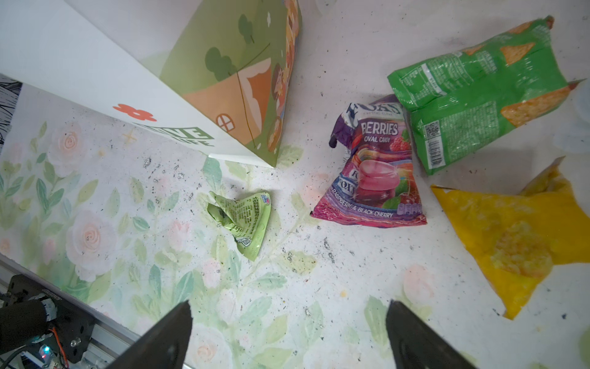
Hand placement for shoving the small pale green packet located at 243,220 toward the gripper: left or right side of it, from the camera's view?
left
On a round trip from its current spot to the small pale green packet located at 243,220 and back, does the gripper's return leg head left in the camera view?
no
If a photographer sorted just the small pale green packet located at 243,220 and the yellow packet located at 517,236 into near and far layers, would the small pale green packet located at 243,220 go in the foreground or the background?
the background
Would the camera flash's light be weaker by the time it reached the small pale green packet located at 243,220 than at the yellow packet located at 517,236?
yes
